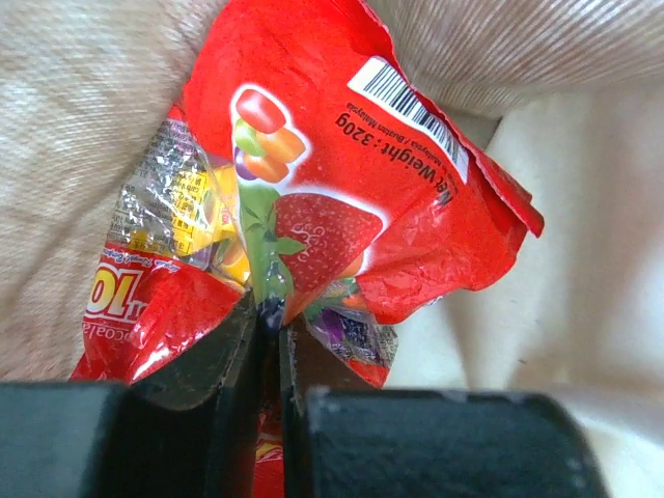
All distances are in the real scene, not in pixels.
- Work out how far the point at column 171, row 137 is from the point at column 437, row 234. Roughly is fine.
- 11 centimeters.
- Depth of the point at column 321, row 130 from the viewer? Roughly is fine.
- 12 centimeters.
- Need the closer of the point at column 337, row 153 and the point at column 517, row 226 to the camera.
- The point at column 337, row 153.
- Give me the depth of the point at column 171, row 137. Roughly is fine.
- 17 centimeters.
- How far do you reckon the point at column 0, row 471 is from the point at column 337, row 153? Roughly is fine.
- 10 centimeters.
